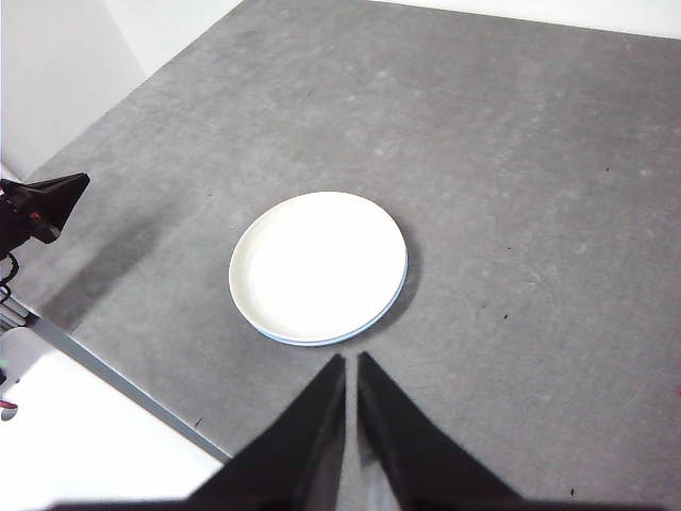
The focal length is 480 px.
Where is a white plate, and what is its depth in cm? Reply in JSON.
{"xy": [317, 266], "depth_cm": 55.8}
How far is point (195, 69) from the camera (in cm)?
86.9
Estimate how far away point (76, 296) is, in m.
0.61
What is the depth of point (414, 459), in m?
0.07
